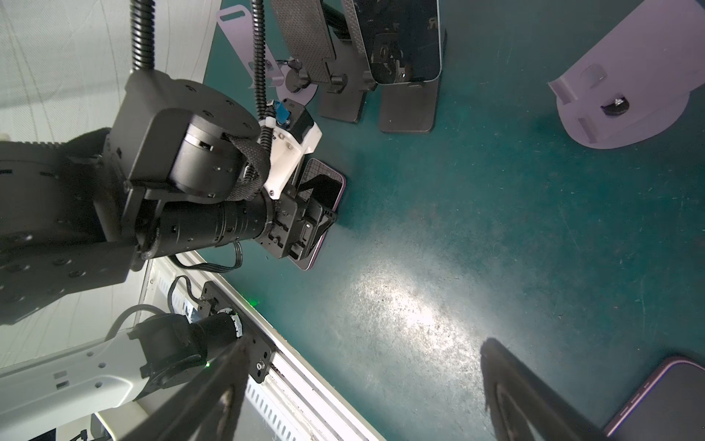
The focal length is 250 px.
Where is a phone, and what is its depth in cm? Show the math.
Position in the image: (400, 26)
Endpoints: (363, 42), (440, 36)
Size in the image = sqrt((440 - 363)**2 + (42 - 36)**2) = 77 px
Physical size ~ 6.9 cm
Depth = focal length * physical size / size in the image = 250 * 6.9 / 77 = 22.4 cm
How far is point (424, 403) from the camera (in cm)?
29.1
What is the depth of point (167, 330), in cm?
33.4
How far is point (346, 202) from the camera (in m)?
0.34
